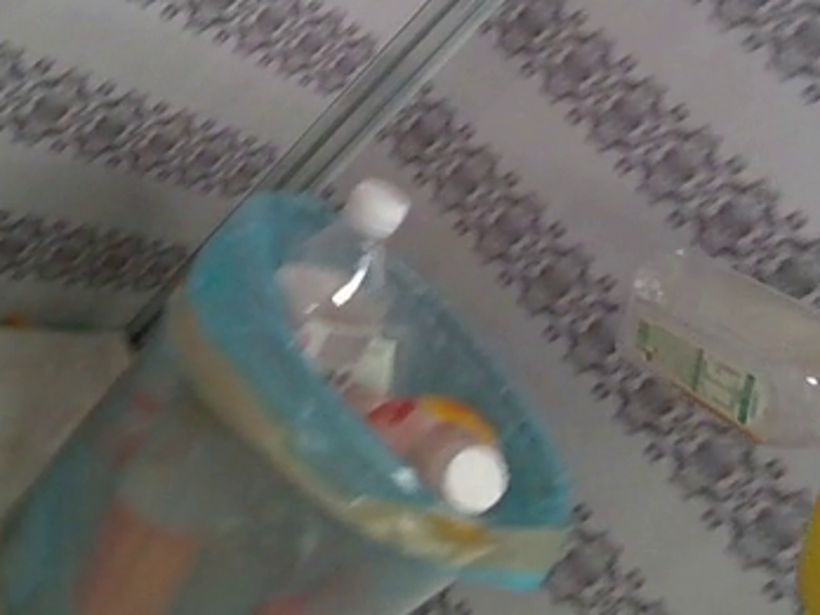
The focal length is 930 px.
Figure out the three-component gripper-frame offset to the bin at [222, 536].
The bin at [222, 536] is 0.066 metres left, 0.296 metres down and 0.279 metres forward.

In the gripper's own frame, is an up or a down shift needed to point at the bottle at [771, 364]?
In the gripper frame, pointing straight at the bottle at [771, 364] requires the gripper to move down.

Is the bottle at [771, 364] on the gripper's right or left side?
Going by the photo, right.

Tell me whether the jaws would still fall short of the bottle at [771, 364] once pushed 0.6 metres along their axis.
no

